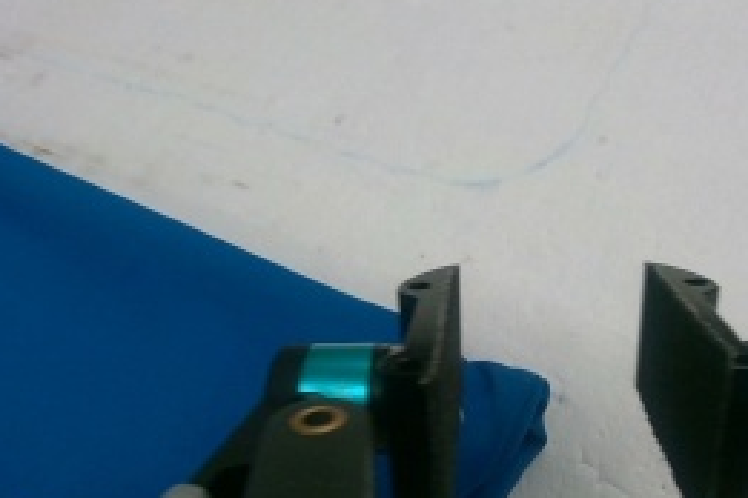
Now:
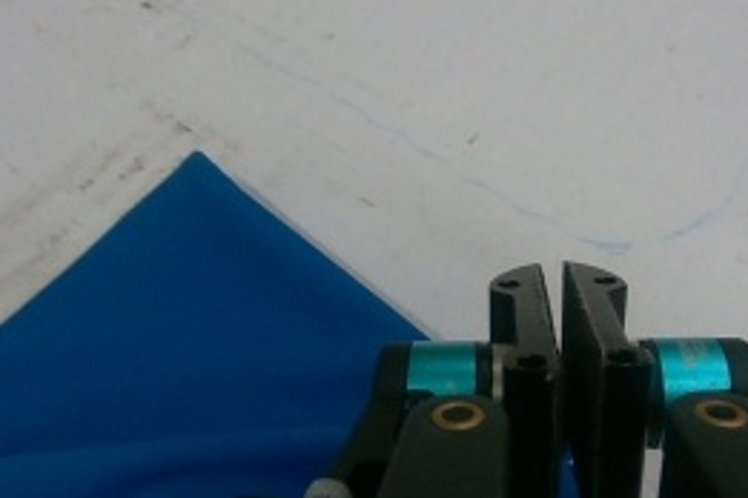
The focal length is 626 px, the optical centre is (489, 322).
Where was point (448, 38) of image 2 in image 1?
[304, 44]
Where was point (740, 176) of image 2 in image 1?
[587, 113]
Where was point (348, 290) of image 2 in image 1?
[229, 256]
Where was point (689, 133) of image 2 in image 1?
[536, 87]
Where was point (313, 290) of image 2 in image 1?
[193, 260]
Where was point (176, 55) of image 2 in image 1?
[29, 91]
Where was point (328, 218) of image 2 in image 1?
[203, 205]
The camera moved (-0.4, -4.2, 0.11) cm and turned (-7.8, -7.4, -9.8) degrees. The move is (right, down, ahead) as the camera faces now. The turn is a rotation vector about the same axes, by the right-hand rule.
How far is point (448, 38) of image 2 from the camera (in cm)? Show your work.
Match in image 1: (304, 44)
Lens distortion: small
With the camera's turn undone = (304, 44) rotated by (7.8, 7.4, 9.8) degrees = (438, -79)
Shift in y = -79 − 38 = -117 px
Pixels from centre = -79 − 322 = -401 px
Depth = (focal length × move down − pixels from centre × move ahead) / shift = (626 × (-4.2) − (-401) × 0.11) / (-117) = (-2629.2 − (-44.11)) / (-117) = -2585.09 / (-117) = 22.1 cm
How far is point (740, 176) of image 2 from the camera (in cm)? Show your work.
Match in image 1: (587, 113)
Lens distortion: small
With the camera's turn undone = (587, 113) rotated by (7.8, 7.4, 9.8) degrees = (725, 34)
Shift in y = 34 − 176 = -142 px
Pixels from centre = 34 − 322 = -288 px
Depth = (focal length × move down − pixels from centre × move ahead) / shift = (626 × (-4.2) − (-288) × 0.11) / (-142) = (-2629.2 − (-31.68)) / (-142) = -2597.52 / (-142) = 18.3 cm
